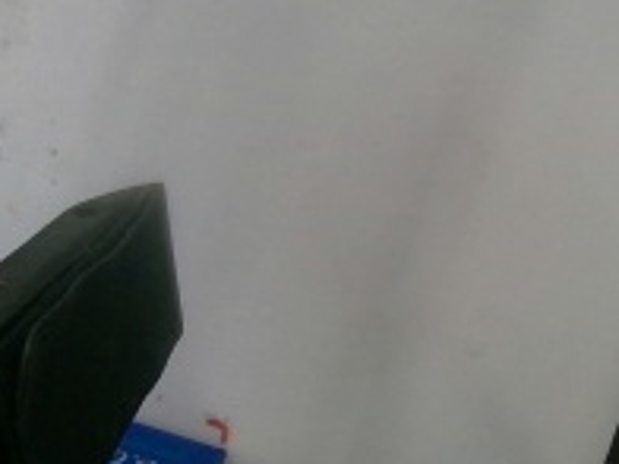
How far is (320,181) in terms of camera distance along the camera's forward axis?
256mm

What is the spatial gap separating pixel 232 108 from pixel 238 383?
10.4 centimetres

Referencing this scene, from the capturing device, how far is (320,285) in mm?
261

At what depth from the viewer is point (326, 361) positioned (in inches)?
10.43

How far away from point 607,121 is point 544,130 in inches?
0.93

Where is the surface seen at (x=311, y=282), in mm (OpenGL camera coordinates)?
(2, -19, -262)

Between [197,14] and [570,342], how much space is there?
0.185m

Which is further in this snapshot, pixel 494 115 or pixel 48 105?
pixel 48 105

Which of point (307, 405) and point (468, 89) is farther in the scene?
point (307, 405)

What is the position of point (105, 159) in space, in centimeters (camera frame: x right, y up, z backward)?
(-7.4, 2.7, -26.7)

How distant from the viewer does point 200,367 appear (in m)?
0.272

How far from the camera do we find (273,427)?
271 millimetres

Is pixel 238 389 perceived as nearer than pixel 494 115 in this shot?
No

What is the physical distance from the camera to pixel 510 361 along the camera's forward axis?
0.837 ft

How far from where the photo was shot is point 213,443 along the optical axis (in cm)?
27.6

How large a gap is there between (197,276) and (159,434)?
6.2cm

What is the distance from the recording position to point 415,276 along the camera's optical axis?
0.256 m

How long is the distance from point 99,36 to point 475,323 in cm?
17.5

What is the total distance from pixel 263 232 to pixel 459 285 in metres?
0.076

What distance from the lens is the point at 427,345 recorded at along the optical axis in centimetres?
25.9

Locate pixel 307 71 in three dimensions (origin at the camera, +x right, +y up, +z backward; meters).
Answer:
(0.000, 0.059, -0.252)
